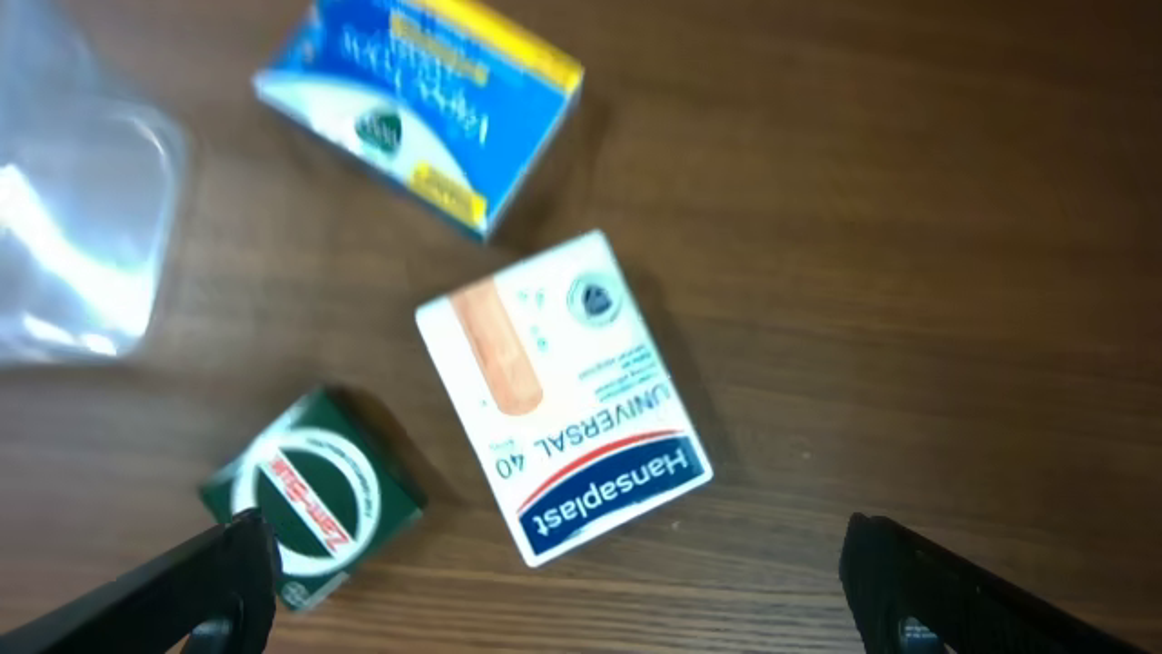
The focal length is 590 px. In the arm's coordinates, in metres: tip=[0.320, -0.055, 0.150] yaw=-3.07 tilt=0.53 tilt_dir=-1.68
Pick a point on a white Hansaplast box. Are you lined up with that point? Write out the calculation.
White Hansaplast box: pixel (565, 400)
Where the gripper would land: (541, 447)
Error right in the image ≈ 0.008 m
Error up in the image ≈ 0.017 m
Image right, in the arm's axes = (cos(yaw), sin(yaw)) = (cos(-3.07), sin(-3.07)) = (-0.997, -0.072)
Image up, in the arm's axes = (-sin(yaw), cos(yaw)) = (0.072, -0.997)
Move = error right × image right + error up × image up = 0.008 × (-0.997, -0.072) + 0.017 × (0.072, -0.997) = (-0.007, -0.018) m
Target = tip + move = (0.320, -0.055) + (-0.007, -0.018) = (0.313, -0.073) m
Distance to move = √((-0.007)² + (-0.018)²) = 0.019 m
Lined up (within 0.02 m)? 0.019 < 0.02, so yes
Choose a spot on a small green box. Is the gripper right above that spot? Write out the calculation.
Small green box: pixel (313, 500)
Where the gripper would land: (541, 447)
Error right in the image ≈ -0.089 m
Error up in the image ≈ -0.023 m
Image right, in the arm's axes = (cos(yaw), sin(yaw)) = (cos(-3.07), sin(-3.07)) = (-0.997, -0.072)
Image up, in the arm's axes = (-sin(yaw), cos(yaw)) = (0.072, -0.997)
Move = error right × image right + error up × image up = -0.089 × (-0.997, -0.072) + (-0.023) × (0.072, -0.997) = (0.087, 0.029) m
Target = tip + move = (0.320, -0.055) + (0.087, 0.029) = (0.407, -0.026) m
Distance to move = √(0.087² + 0.029²) = 0.092 m
Lined up (within 0.02 m)? 0.092 ≥ 0.02, so no
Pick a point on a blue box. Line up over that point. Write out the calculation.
Blue box: pixel (422, 95)
Where the gripper would land: (541, 447)
Error right in the image ≈ -0.052 m
Error up in the image ≈ 0.143 m
Image right, in the arm's axes = (cos(yaw), sin(yaw)) = (cos(-3.07), sin(-3.07)) = (-0.997, -0.072)
Image up, in the arm's axes = (-sin(yaw), cos(yaw)) = (0.072, -0.997)
Move = error right × image right + error up × image up = -0.052 × (-0.997, -0.072) + 0.143 × (0.072, -0.997) = (0.062, -0.139) m
Target = tip + move = (0.320, -0.055) + (0.062, -0.139) = (0.382, -0.194) m
Distance to move = √(0.062² + (-0.139)²) = 0.152 m
Lined up to begin with (within 0.02 m)? 0.152 ≥ 0.02, so no
